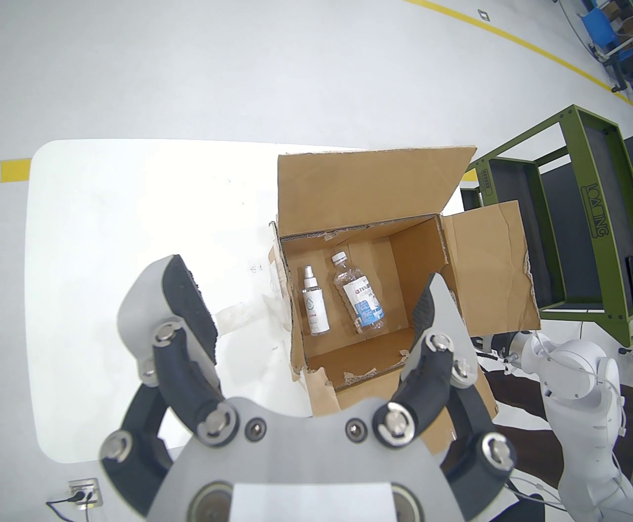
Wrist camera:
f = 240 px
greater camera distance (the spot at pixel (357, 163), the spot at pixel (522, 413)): The spot at pixel (522, 413)
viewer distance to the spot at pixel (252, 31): 123 cm
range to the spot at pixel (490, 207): 40 cm
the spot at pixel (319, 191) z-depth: 31 cm
